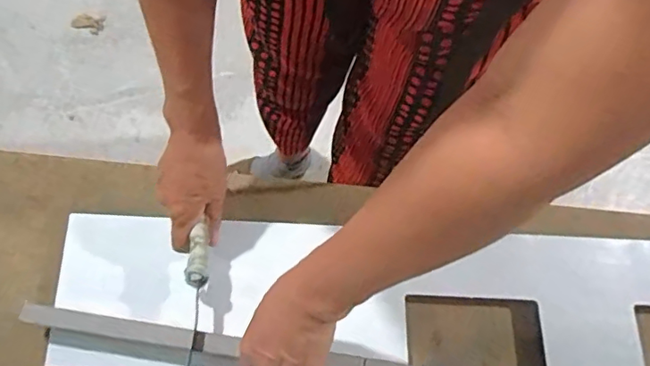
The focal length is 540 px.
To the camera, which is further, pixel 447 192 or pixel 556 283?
pixel 556 283

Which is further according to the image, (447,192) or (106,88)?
(106,88)

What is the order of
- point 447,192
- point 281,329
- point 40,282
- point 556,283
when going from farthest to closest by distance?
point 556,283 > point 40,282 > point 281,329 > point 447,192

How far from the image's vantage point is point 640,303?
0.604 metres

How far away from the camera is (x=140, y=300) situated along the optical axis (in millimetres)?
510

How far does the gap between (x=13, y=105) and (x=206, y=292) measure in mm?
914

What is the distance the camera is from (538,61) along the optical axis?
0.703 feet

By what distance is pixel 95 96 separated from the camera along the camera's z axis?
118.9cm

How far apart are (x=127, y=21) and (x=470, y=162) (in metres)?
1.194

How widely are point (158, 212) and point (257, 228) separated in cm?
10.2

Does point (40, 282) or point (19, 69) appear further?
point (19, 69)

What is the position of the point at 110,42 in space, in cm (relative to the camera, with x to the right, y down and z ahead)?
(-51.6, -33.8, 122.9)

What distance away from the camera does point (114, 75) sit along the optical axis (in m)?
1.214

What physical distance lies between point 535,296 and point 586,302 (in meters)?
0.050

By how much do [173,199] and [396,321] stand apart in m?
0.253

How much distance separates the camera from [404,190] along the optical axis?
0.994ft

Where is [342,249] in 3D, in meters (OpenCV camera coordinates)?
(0.010, 0.044, 0.370)

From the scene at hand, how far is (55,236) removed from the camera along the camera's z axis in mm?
530

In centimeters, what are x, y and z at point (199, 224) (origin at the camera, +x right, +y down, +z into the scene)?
(-11.5, 3.8, 48.3)

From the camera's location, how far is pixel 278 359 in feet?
1.388

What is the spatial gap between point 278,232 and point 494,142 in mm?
346

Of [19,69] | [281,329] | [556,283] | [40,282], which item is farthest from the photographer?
[19,69]

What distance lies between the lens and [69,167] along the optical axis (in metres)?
0.545
